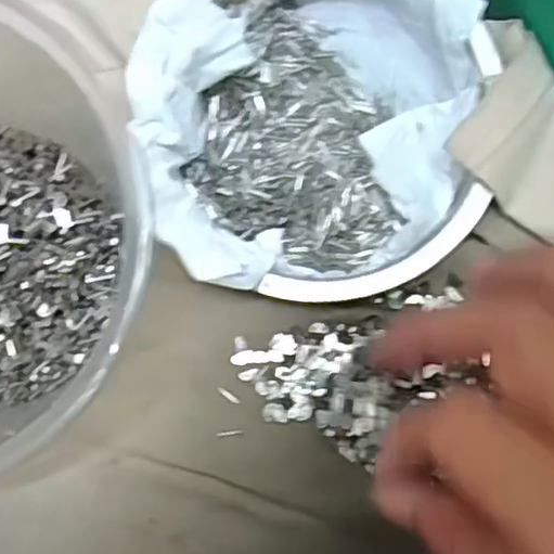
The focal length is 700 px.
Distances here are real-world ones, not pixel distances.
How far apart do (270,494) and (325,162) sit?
122mm

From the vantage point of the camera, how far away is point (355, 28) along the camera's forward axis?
0.864ft

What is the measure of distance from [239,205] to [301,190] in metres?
0.024

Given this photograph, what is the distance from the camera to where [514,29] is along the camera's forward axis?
0.245 metres

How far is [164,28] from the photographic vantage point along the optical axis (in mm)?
235

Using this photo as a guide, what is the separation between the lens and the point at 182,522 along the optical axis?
0.241 m

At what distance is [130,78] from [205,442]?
0.126 meters

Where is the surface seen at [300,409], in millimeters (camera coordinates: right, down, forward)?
(8, 47, 244)

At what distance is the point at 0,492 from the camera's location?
0.238 meters

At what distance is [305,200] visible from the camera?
256 mm

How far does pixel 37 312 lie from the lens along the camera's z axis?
247 millimetres

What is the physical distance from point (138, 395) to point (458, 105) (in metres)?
0.151

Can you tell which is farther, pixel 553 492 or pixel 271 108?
pixel 271 108

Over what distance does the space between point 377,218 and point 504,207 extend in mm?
45

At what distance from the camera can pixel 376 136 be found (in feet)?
0.832

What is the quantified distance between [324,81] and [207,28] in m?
0.049

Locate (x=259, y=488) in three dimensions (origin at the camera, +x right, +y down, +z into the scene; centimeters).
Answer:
(-0.6, 7.5, 24.2)

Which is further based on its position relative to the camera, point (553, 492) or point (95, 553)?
point (95, 553)

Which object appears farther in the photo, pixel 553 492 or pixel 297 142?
pixel 297 142

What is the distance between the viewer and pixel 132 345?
0.252 meters

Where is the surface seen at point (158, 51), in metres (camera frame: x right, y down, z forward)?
(-0.039, -0.075, 0.235)
